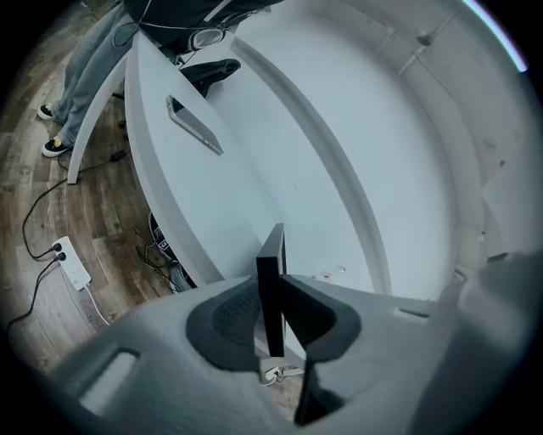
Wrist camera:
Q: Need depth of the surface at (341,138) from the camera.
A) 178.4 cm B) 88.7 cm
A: B
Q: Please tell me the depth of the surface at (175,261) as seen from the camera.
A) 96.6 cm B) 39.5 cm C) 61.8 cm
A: C
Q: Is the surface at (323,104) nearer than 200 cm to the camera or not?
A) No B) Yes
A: B
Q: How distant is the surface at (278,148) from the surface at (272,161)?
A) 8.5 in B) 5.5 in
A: B
